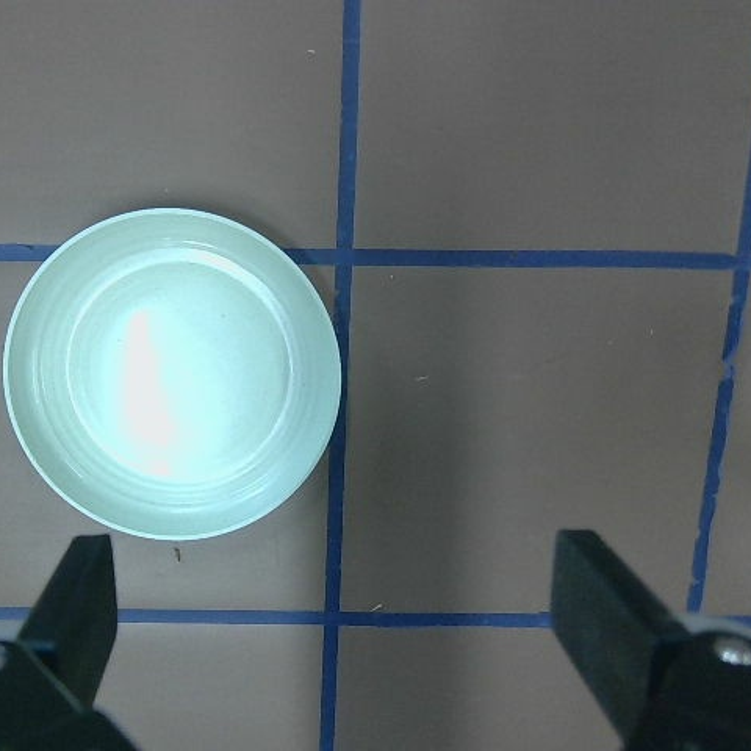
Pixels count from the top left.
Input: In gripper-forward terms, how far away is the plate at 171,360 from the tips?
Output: 286 mm in the pointing direction.
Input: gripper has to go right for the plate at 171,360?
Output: No
